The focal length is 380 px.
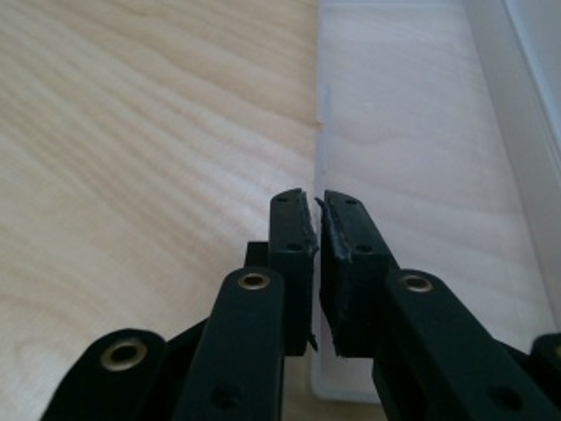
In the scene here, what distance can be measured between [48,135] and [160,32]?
0.225ft

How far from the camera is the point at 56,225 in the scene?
127 millimetres

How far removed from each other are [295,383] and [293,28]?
14.9cm

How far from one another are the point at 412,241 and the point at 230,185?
0.063 meters

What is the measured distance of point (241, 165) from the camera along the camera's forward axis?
13.7 centimetres

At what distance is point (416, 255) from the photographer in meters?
0.118

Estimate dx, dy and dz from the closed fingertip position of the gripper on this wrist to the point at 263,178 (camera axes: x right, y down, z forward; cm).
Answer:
(-1.5, -1.8, 2.1)

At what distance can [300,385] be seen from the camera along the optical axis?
3.35 inches

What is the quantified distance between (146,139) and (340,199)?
0.276 ft

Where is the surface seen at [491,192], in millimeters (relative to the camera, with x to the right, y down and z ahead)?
(69, -6, 124)

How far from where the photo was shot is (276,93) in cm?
15.3

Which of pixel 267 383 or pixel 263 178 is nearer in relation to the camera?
pixel 267 383

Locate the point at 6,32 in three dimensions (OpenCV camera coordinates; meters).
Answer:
(-0.128, -0.083, 0.177)

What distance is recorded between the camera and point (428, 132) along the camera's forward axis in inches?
5.55

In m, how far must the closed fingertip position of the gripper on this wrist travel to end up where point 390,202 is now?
0.033

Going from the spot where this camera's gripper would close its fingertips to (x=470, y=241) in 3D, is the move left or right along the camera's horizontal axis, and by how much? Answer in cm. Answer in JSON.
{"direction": "right", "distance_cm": 5.1}

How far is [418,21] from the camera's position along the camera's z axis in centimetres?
17.1

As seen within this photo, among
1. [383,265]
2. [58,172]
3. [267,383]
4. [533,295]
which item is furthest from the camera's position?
[58,172]

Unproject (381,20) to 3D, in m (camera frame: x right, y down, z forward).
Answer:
(0.046, -0.087, 0.173)

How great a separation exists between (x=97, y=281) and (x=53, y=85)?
9.4 cm

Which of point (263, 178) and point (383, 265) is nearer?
point (383, 265)

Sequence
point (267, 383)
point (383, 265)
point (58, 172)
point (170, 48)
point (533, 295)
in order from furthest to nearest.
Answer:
point (170, 48), point (58, 172), point (533, 295), point (383, 265), point (267, 383)

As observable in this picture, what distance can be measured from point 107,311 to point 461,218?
114 mm

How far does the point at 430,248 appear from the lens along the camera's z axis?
119mm

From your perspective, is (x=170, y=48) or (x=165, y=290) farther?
(x=170, y=48)

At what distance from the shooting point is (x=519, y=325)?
104 mm

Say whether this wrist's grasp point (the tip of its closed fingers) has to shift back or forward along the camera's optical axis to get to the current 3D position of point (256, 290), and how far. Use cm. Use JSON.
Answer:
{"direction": "back", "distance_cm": 4.4}
